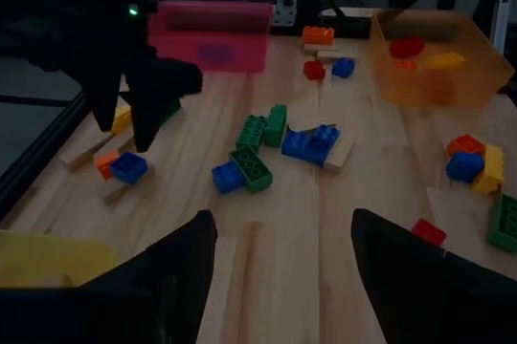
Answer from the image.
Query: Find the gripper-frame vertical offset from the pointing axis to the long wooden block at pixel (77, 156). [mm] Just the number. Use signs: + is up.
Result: -68
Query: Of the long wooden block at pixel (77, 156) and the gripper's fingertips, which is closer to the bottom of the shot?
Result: the gripper's fingertips
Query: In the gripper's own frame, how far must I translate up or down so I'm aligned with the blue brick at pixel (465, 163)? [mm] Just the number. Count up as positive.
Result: -66
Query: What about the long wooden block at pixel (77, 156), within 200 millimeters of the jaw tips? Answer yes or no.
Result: no
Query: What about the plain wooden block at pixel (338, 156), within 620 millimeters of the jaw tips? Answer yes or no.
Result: yes
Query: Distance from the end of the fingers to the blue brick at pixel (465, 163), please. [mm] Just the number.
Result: 384
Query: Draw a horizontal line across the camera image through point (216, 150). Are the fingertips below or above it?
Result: below
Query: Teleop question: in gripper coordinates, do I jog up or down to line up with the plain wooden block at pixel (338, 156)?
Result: down
